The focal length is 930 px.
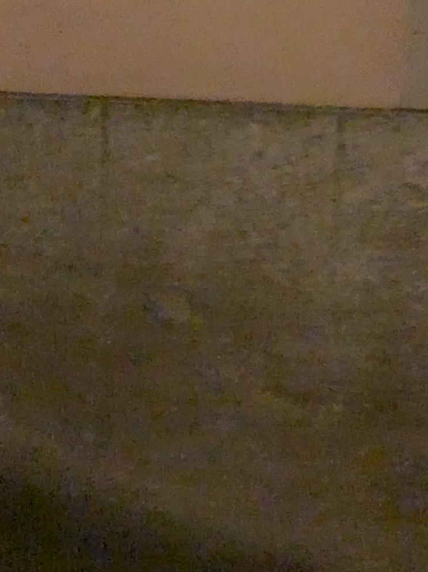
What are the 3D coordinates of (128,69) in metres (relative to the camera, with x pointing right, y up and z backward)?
(-0.22, 0.55, -2.34)

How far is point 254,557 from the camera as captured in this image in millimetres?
2423

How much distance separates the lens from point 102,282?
2437mm

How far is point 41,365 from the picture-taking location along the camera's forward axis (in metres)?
2.53

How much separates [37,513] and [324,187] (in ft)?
3.90

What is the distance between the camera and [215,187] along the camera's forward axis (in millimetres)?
2296

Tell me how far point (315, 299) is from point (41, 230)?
29.7 inches

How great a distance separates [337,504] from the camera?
233cm

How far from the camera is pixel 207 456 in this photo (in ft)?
7.94

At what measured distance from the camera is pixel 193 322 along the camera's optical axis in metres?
2.37

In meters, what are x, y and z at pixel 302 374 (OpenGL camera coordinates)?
(0.22, -0.22, -2.30)

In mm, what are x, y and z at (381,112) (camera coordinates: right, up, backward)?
(395, 407, -2146)

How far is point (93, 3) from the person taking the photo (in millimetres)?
2341

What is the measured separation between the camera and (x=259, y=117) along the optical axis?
2.24m
